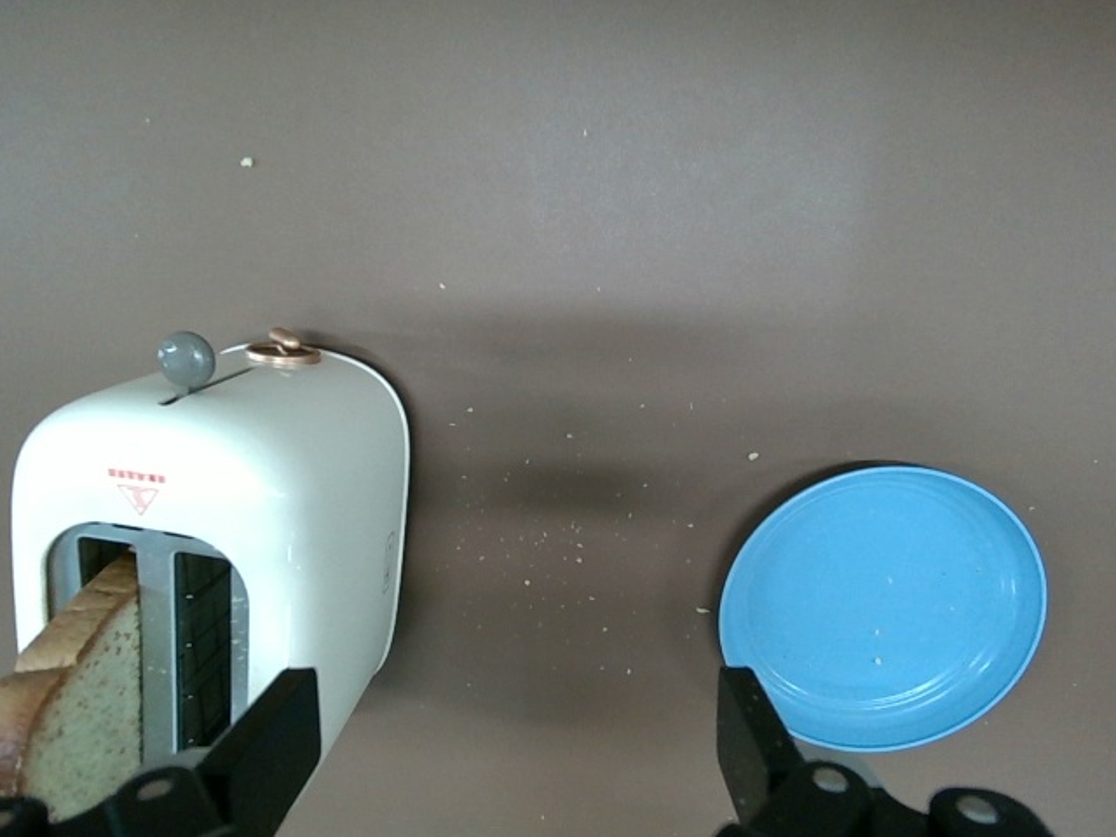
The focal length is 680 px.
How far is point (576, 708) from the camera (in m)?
0.474
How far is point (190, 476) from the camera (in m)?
0.268
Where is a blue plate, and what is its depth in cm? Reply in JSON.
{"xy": [884, 600], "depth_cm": 43.3}
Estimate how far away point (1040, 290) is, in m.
0.385
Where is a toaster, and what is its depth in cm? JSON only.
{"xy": [250, 466], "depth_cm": 27.1}
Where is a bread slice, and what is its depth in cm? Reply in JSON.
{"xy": [72, 733], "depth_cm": 25.8}
